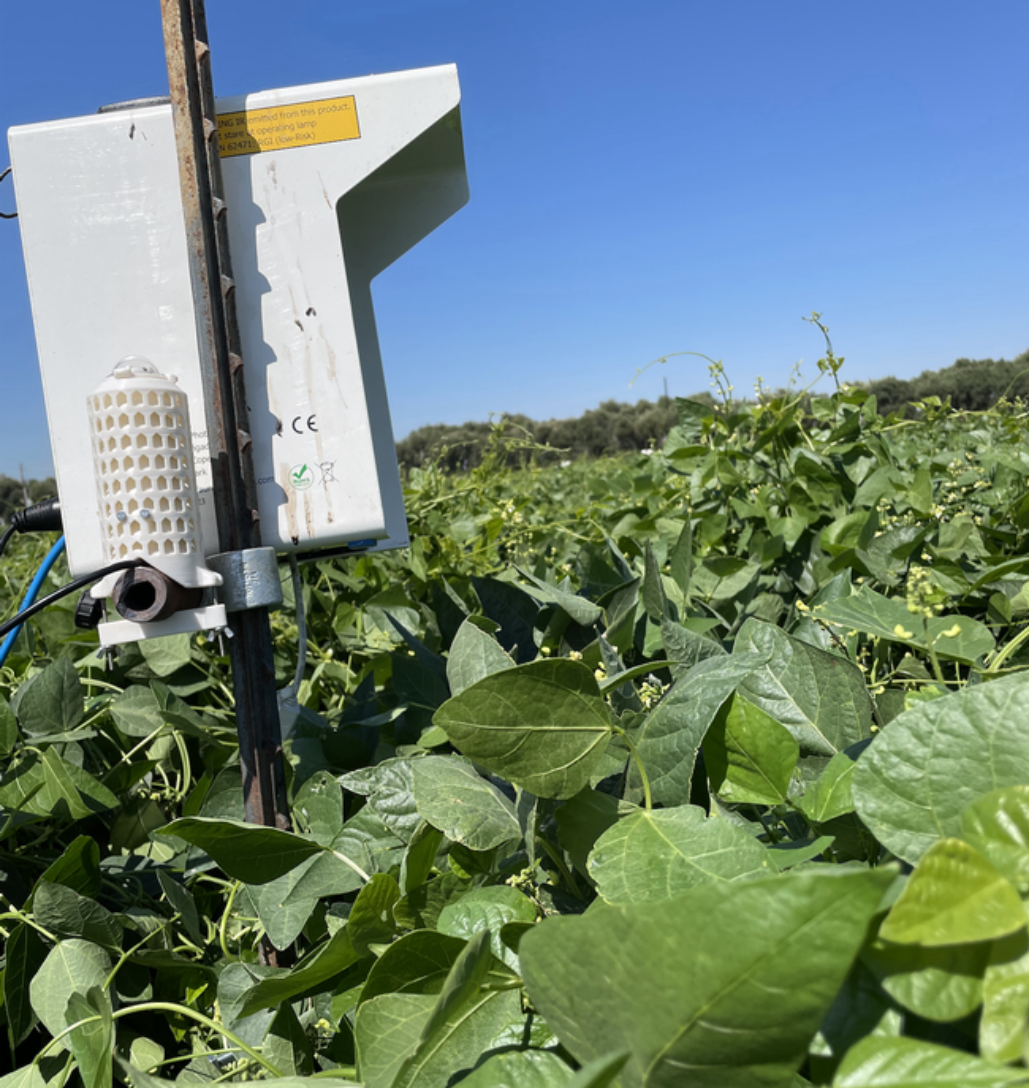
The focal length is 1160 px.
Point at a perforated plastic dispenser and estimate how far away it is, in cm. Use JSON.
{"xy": [149, 491], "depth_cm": 86.7}
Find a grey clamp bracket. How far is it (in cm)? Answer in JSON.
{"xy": [247, 578], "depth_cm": 90.5}
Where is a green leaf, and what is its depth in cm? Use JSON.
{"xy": [532, 726], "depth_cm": 60.1}
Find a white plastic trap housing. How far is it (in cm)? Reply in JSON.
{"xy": [284, 274], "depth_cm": 93.8}
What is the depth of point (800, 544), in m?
1.267
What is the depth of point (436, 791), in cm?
67.0
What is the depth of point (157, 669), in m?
1.273
